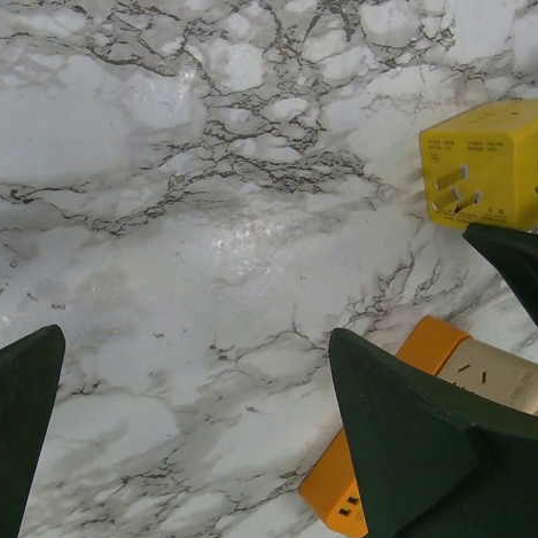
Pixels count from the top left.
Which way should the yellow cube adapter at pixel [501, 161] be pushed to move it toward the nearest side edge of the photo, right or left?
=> right
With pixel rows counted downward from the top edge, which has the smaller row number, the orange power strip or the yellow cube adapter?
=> the yellow cube adapter
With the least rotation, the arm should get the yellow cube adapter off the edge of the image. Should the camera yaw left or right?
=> left
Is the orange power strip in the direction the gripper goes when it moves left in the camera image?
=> no
